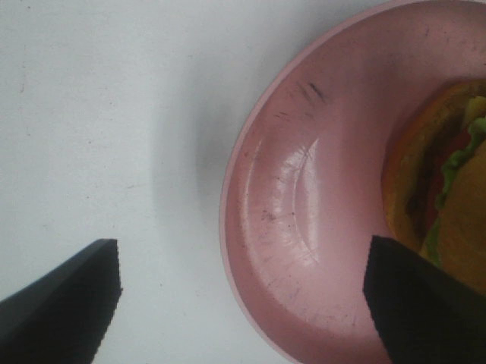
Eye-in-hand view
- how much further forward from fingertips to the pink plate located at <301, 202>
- 0.095 meters
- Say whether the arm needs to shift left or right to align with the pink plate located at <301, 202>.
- Right
